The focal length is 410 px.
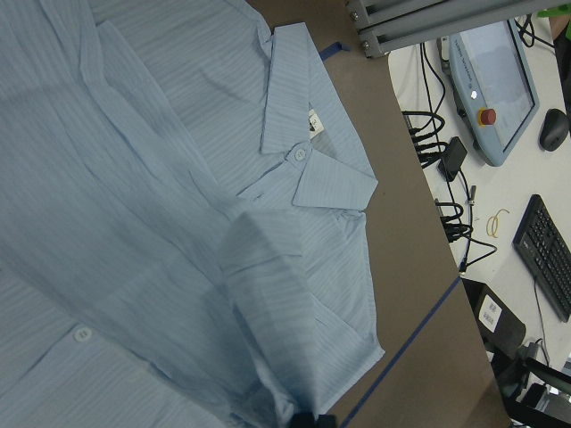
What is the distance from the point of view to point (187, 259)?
0.370 meters

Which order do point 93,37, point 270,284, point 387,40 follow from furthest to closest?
point 387,40, point 93,37, point 270,284

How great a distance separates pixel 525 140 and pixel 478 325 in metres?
0.456

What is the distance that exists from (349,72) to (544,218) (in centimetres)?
81.0

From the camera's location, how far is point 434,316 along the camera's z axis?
2.034ft

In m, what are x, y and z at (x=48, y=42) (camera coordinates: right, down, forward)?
(-0.167, -0.123, 0.290)

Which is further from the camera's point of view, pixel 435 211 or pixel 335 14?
pixel 435 211

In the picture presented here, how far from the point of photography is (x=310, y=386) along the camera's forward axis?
0.163m

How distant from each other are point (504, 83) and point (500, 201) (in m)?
0.248

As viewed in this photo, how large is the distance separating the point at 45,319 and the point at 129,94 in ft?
0.596

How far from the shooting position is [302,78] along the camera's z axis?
42.0cm

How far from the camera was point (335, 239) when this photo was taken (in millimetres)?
473

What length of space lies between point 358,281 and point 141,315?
264mm

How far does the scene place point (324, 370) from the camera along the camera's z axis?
485 mm

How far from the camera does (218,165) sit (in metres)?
0.379

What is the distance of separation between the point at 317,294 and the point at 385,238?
0.127 metres

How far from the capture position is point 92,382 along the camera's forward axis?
0.331 meters

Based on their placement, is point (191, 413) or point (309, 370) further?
point (191, 413)

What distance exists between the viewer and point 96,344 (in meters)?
0.330

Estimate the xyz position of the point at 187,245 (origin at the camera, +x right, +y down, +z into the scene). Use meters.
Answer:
(-0.087, 0.026, 0.368)

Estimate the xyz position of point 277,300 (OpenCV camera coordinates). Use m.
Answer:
(-0.004, 0.038, 0.187)

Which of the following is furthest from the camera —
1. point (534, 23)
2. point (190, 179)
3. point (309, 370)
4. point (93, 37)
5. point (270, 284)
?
point (534, 23)

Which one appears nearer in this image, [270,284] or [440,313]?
[270,284]
